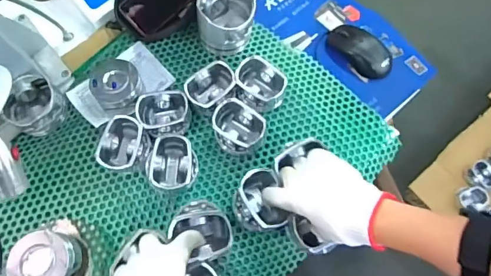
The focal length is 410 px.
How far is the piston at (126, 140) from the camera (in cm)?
60.0
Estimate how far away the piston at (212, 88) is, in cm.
63.2
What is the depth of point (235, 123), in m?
0.581
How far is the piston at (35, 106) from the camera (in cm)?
64.8
